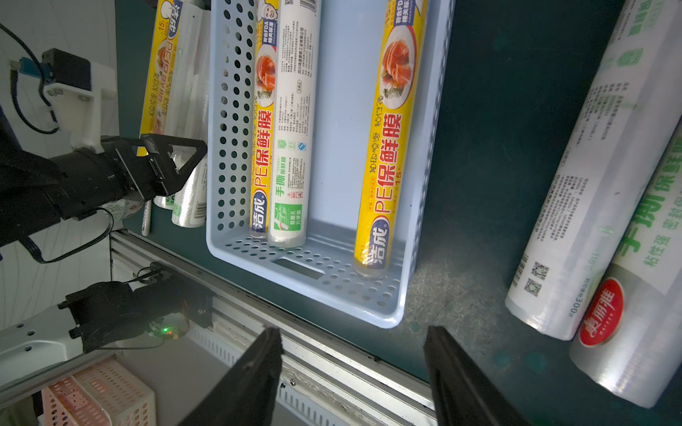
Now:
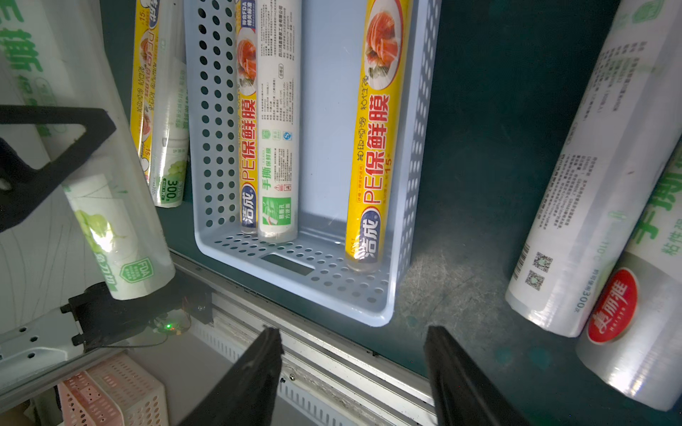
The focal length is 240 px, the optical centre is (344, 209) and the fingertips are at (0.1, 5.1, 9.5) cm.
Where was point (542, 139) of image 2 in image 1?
[539, 160]
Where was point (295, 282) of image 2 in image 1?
[306, 285]
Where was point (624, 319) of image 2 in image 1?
[612, 324]
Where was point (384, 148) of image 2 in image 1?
[396, 162]
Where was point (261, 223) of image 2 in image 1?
[272, 228]
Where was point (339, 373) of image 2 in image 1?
[340, 378]
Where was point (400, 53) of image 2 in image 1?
[412, 77]
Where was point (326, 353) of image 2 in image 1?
[328, 357]
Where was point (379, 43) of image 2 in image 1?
[395, 67]
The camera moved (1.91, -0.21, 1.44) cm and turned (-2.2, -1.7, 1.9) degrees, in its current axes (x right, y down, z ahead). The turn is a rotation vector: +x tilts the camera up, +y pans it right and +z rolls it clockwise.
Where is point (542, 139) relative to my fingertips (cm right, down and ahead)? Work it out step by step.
Match in image 1: (539, 160)
Lens distortion: small
Without the rotation = (539, 160) rotated by (2.2, 1.7, -1.9) degrees = (551, 142)
Disparity in x = 551 - 542 = 9 px, too small to triangulate
Depth by eye ≈ 19.1 cm
Right of the camera ≈ 15.8 cm
Down from the camera ≈ -5.2 cm
From the fingertips = (right, down, depth) - fingertips = (15.8, -5.2, 19.1) - (0.1, 5.1, 9.5) = (15.7, -10.3, 9.6) cm
Between the fingers? no
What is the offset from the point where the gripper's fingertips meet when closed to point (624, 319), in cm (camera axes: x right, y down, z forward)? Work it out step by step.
Match in image 1: (612, 324)
Lens distortion: small
Without the rotation = (612, 324) rotated by (2.2, 1.7, -1.9) degrees = (627, 307)
Disparity in y = 307 - 319 = -12 px
Pixels from centre = 307 - 209 = 98 px
Depth = (focal length × move down - pixels from centre × move ahead) / disparity = (240 × (-0.21) - 98 × 1.44) / (-12) = (-50.4 - 141.12) / (-12) = -191.52 / (-12) = 16.0 cm
Right of the camera ≈ 18.8 cm
Down from the camera ≈ 6.9 cm
From the fingertips = (right, down, depth) - fingertips = (18.8, 6.9, 16.0) - (0.1, 5.1, 9.5) = (18.7, 1.8, 6.5) cm
Between the fingers? no
